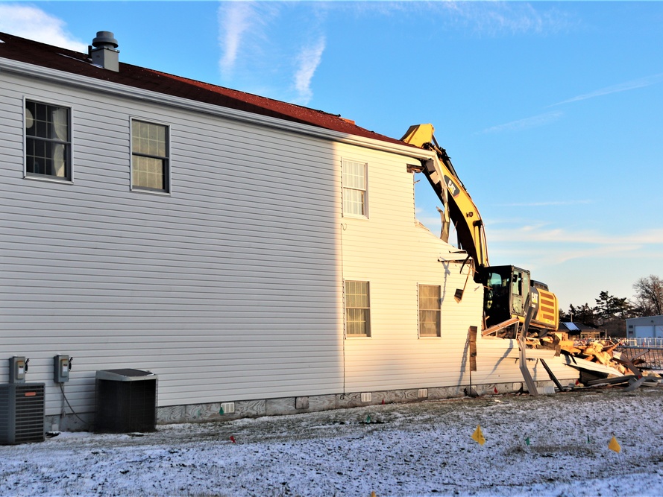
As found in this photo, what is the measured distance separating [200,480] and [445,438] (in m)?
5.47

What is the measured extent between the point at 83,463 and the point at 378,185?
12.4 metres

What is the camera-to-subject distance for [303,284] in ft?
62.3

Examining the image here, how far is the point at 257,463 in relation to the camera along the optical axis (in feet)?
36.9

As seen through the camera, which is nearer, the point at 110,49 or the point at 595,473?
the point at 595,473

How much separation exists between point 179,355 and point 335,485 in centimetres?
676

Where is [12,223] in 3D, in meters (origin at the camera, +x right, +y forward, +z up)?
(-5.77, 14.12, 0.44)

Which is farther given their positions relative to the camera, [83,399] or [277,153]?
[277,153]

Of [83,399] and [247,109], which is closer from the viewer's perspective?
[83,399]

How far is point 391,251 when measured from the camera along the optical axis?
2127 cm

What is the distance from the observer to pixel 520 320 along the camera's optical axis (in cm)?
2469

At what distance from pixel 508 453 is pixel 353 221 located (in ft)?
28.6

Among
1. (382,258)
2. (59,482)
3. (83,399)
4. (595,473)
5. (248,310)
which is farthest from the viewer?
(382,258)

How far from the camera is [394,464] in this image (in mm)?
11916

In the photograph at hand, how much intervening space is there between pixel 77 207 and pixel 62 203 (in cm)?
30

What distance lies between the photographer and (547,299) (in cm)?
2813

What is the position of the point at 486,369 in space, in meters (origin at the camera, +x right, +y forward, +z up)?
(4.59, 23.25, -3.57)

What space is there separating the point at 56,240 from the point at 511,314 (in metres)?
15.1

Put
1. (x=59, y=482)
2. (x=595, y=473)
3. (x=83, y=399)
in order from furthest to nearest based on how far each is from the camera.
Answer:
(x=83, y=399) → (x=595, y=473) → (x=59, y=482)

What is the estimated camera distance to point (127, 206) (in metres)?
15.8

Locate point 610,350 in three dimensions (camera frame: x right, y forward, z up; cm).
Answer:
(1033, 2917, -378)

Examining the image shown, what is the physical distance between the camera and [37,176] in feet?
47.9

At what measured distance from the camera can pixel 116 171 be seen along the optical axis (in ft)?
51.5
